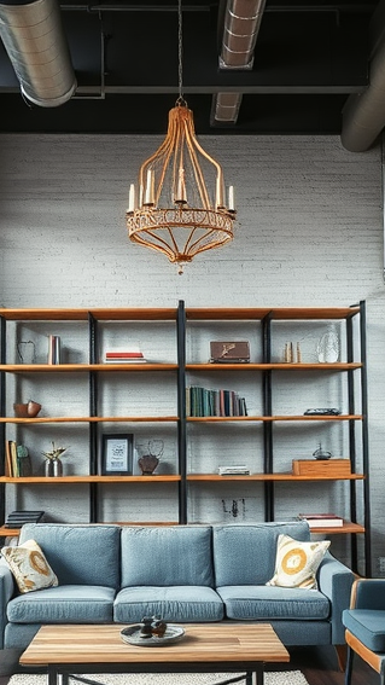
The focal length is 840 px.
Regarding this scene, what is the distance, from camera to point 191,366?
656 centimetres

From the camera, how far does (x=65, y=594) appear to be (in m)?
4.96

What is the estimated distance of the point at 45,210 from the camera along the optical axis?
7.17 meters

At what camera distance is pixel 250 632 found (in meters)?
4.17

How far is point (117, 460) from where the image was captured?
22.3ft

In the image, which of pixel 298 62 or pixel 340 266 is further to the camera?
pixel 340 266

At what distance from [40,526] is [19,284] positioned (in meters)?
2.31

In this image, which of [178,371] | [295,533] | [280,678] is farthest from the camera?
[178,371]

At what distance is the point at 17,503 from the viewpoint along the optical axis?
6.86 m

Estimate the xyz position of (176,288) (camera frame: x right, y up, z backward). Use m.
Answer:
(-0.13, 0.45, -7.09)

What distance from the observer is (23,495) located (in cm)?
686

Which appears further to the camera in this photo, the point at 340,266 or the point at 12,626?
the point at 340,266

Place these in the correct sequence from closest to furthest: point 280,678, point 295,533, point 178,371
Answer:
1. point 280,678
2. point 295,533
3. point 178,371

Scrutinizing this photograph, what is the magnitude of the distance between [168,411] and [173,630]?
3.08 m

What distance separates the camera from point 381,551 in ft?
22.7

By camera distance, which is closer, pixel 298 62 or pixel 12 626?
pixel 12 626

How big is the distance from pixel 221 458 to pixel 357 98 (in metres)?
2.99

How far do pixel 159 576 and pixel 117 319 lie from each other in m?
2.41

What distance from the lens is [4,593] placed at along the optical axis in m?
4.81

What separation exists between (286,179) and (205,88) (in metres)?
1.65

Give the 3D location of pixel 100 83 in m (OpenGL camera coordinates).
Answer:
(-0.62, 1.72, -5.77)

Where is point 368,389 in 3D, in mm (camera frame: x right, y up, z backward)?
(1482, -401, -7117)

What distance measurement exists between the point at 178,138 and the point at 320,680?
3030mm
